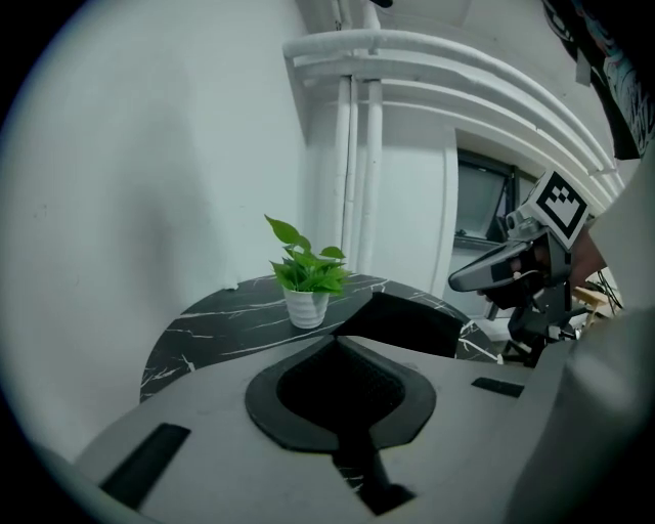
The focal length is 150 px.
how far is it the surface at (x=430, y=238) to the surface at (x=190, y=290)
Report lengths in millimetres. Return JSON.
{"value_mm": 1317}

how far is it the surface at (x=443, y=237) to the surface at (x=192, y=311)
Report lengths in millimetres. Return JSON.
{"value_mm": 1391}

how far is it the surface at (x=470, y=213) to the surface at (x=343, y=159)
Report lengths in millimetres. Return JSON.
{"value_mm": 1474}

Find which of the surface at (x=470, y=213) and the surface at (x=456, y=157) lies farther from the camera. Return JSON.
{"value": "surface at (x=470, y=213)"}

